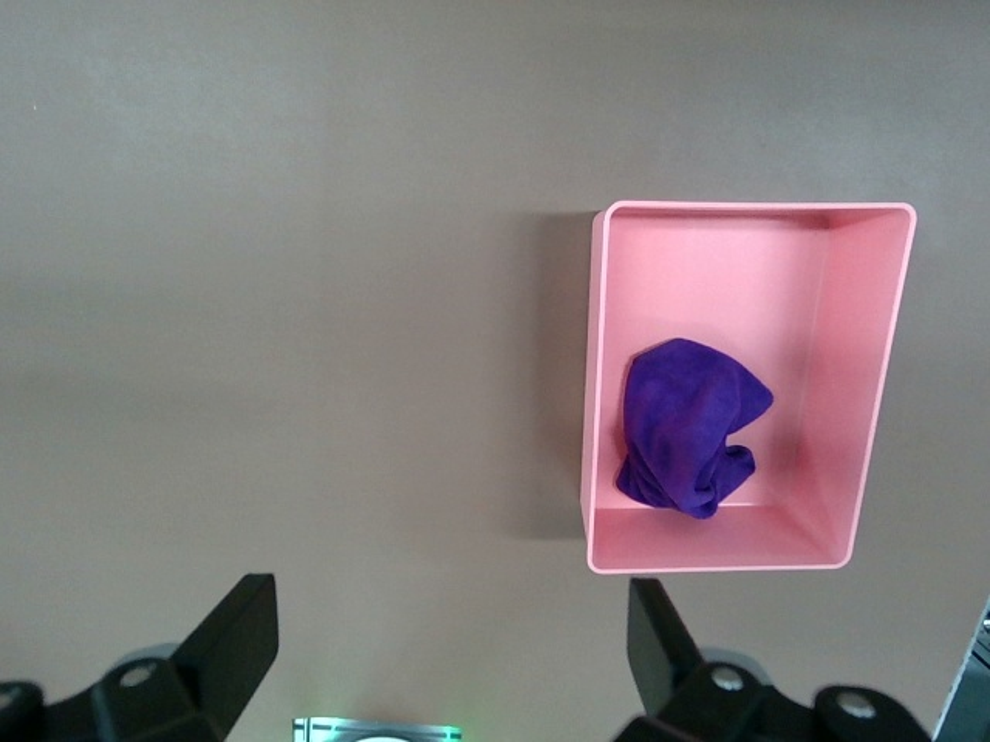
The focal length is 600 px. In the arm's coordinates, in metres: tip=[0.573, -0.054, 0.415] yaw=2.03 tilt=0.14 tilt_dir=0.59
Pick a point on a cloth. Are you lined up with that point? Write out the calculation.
Cloth: at (692, 394)
Going straight down, the gripper lands at: (474, 324)
Gap right in the picture ~ 0.200 m
Gap up in the picture ~ -0.062 m
Picture right, in the arm's axes = (cos(yaw), sin(yaw)) = (cos(2.03), sin(2.03)) = (-0.443, 0.896)
Picture up, in the arm's axes = (-sin(yaw), cos(yaw)) = (-0.896, -0.443)
Move = gap right * picture right + gap up * picture up = 0.200 * (-0.443, 0.896) + (-0.062) * (-0.896, -0.443) = (-0.033, 0.207) m
Goal = tip + move = (0.573, -0.054) + (-0.033, 0.207) = (0.540, 0.153) m
Length of the move = sqrt((-0.033)**2 + 0.207**2) = 0.210 m
Lined up (within 0.02 m)? 0.210 >= 0.02, so no
